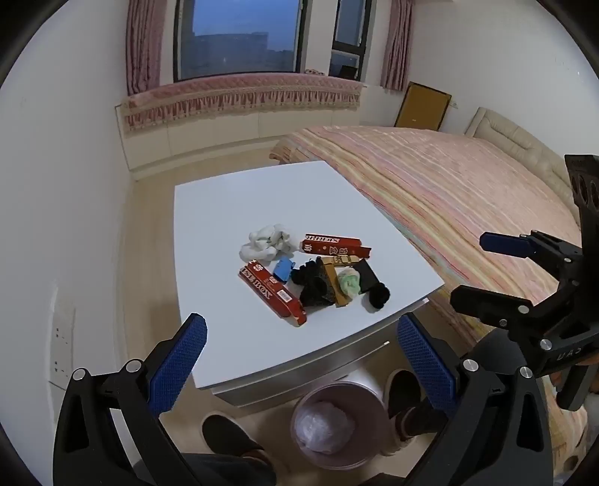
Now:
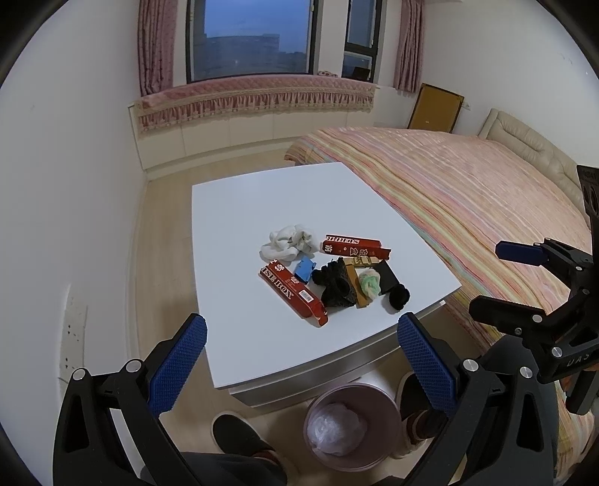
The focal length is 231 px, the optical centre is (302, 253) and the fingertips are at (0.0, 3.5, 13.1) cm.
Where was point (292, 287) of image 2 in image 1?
[271, 287]
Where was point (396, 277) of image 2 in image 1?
[376, 276]
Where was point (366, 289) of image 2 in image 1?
[345, 288]
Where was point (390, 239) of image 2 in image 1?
[371, 237]
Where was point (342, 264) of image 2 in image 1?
[320, 263]
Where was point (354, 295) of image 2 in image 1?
[332, 294]
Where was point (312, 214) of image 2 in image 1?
[293, 214]
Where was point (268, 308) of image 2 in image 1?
[247, 308]
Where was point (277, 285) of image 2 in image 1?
[256, 285]
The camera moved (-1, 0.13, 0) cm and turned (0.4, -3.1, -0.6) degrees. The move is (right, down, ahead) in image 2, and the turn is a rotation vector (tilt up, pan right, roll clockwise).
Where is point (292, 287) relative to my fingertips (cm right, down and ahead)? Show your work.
In image 1: (271, 287)
Lens distortion: small
Without the rotation = (271, 287) rotated by (-0.4, 3.1, 0.6) degrees = (283, 288)
Shift in x = 283 - 292 = -9 px, too small to triangulate
Depth ≈ 25.0 cm
Right of the camera = (x - centre x) × depth / focal length = (292 - 302) × 25.0 / 231 = -1.1 cm
Down from the camera = (y - centre y) × depth / focal length = (287 - 253) × 25.0 / 231 = 3.7 cm
From the fingertips = (right, down, depth) - fingertips = (-1.1, 3.7, 25.0) - (0.0, 3.5, 13.1) = (-1.1, 0.2, 11.9) cm
Between the fingers? no
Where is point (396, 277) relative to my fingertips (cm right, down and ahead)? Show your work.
In image 1: (376, 276)
Lens distortion: small
Without the rotation = (376, 276) rotated by (-0.4, 3.1, 0.6) degrees = (390, 279)
Shift in x = 390 - 396 = -6 px, too small to triangulate
Depth ≈ 26.6 cm
Right of the camera ≈ 11.5 cm
Down from the camera ≈ 3.0 cm
From the fingertips = (right, down, depth) - fingertips = (11.5, 3.0, 26.6) - (0.0, 3.5, 13.1) = (11.5, -0.5, 13.5) cm
Between the fingers? no
